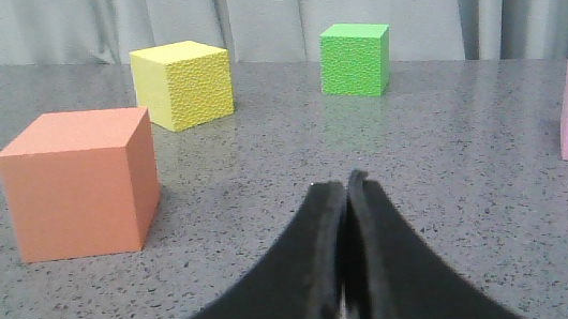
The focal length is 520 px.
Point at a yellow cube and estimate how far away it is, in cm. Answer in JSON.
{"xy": [182, 79], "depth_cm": 43.8}
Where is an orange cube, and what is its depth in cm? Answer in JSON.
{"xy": [79, 171], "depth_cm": 26.6}
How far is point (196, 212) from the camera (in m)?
0.321
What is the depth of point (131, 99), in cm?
53.2
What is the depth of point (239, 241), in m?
0.292
